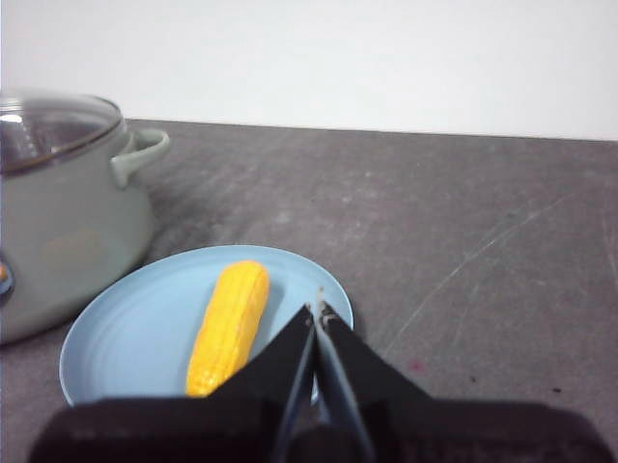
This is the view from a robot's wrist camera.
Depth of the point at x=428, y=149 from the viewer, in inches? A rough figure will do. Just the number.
27
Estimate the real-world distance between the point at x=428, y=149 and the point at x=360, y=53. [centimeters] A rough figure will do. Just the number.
19
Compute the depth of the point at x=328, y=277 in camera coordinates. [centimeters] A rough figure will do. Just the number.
36
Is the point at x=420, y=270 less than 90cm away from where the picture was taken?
Yes.
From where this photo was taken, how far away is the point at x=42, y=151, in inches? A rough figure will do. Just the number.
17
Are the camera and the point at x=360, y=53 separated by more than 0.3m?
Yes.
